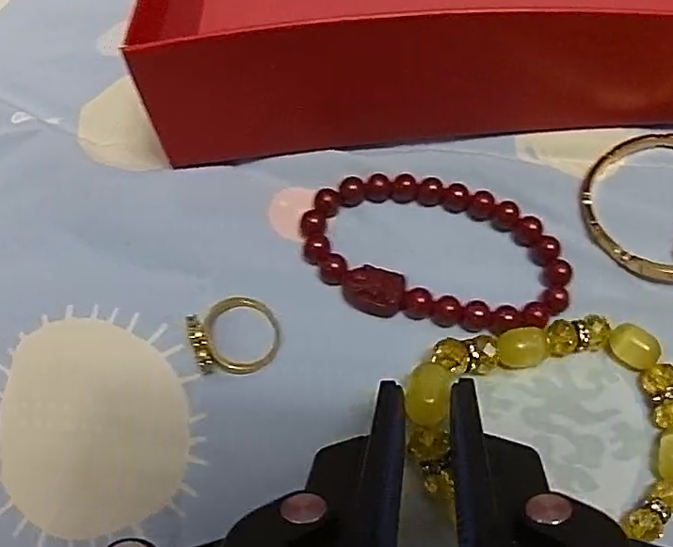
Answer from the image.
Is the red open box located at (482, 77) more than 20 cm from where the picture was taken?
Answer: no
Is the spot at pixel (379, 90) set back farther from the camera than the spot at pixel (432, 536)?
Answer: yes
Which is closer to the camera if you compare the spot at pixel (115, 443) and the spot at pixel (471, 227)? Answer in a sentence.
Answer: Between the spot at pixel (115, 443) and the spot at pixel (471, 227), the one more in the foreground is the spot at pixel (115, 443).
Next, the distance between the spot at pixel (432, 536) and the red open box located at (482, 77). Answer in a sentence.
Answer: Measured in 3D, the distance from the spot at pixel (432, 536) to the red open box located at (482, 77) is 11.9 cm.
